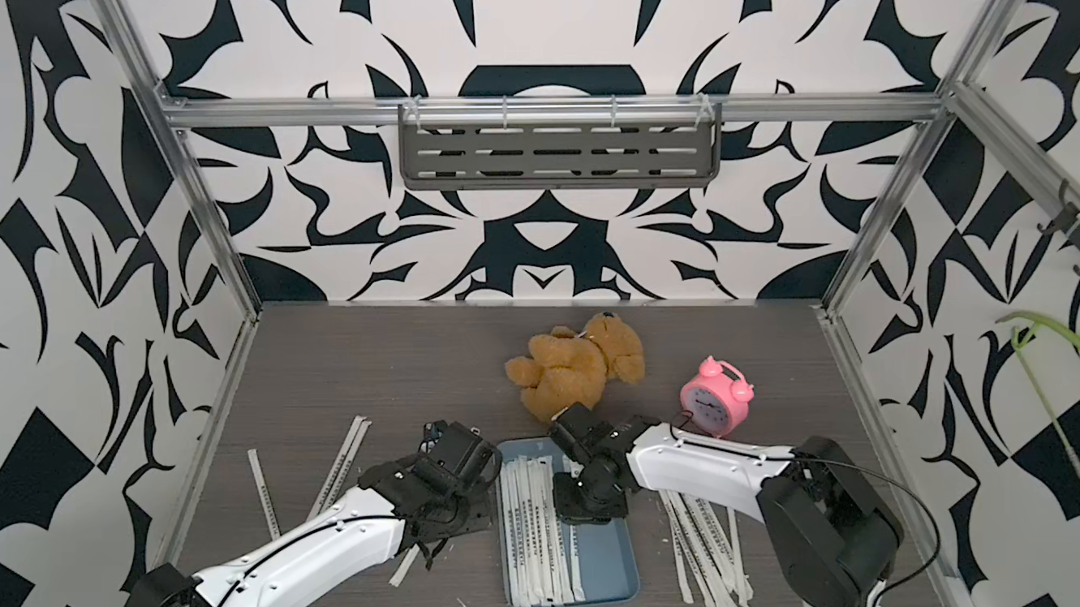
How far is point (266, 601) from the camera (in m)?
0.459
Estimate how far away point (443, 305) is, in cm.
126.7
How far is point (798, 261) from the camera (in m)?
1.211
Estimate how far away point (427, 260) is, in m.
1.197
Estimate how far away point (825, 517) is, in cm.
55.4
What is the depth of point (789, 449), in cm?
55.8
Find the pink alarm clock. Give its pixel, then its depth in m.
(718, 389), 0.981 m
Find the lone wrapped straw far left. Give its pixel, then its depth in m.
(255, 462), 1.002 m
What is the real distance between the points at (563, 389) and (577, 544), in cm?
23.5
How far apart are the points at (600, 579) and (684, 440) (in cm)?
33.4
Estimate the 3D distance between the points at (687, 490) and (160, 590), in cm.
47.0
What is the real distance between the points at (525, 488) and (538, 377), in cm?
18.9
